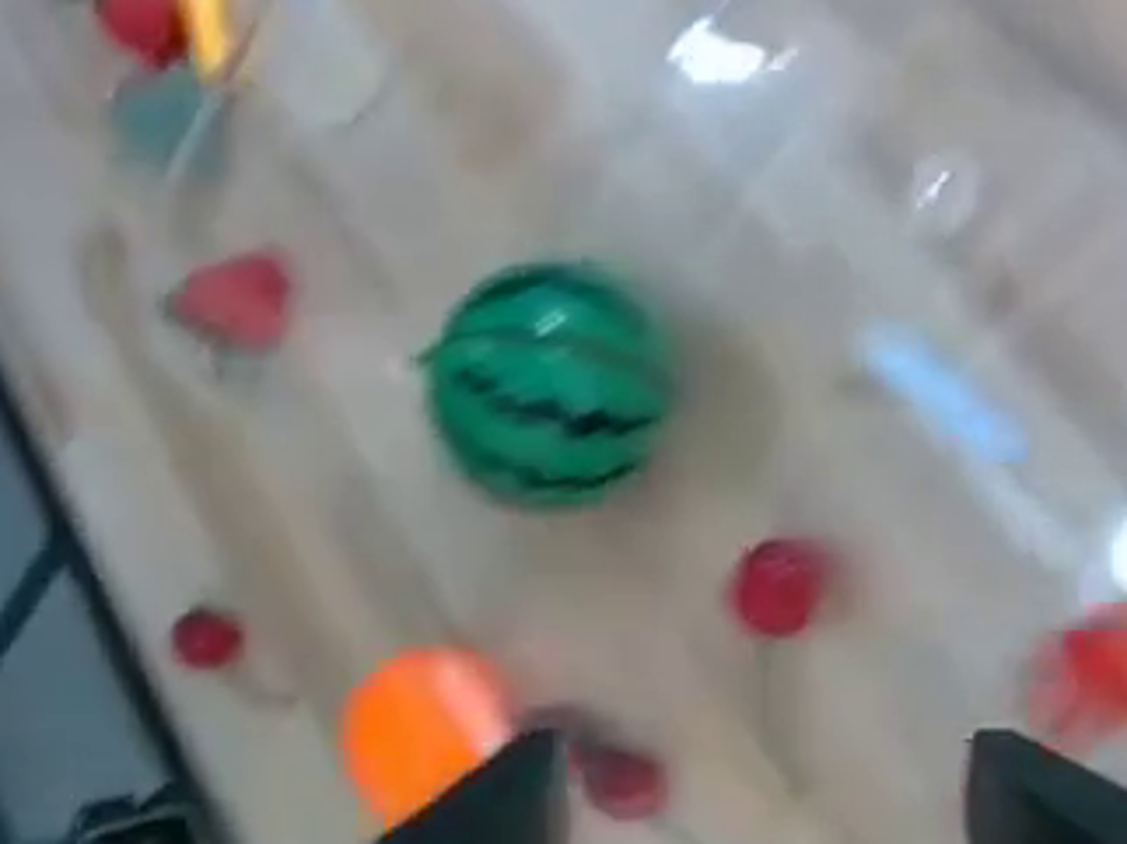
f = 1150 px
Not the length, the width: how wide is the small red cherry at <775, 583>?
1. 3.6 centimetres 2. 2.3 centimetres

2. 2.3 centimetres

